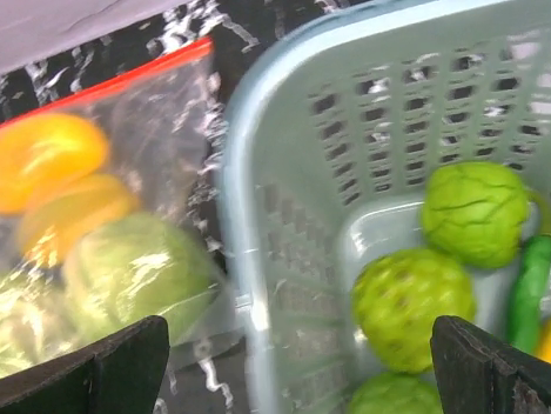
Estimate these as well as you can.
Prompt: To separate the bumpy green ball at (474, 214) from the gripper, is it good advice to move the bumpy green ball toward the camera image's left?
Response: No.

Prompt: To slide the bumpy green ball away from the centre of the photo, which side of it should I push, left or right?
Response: Left.

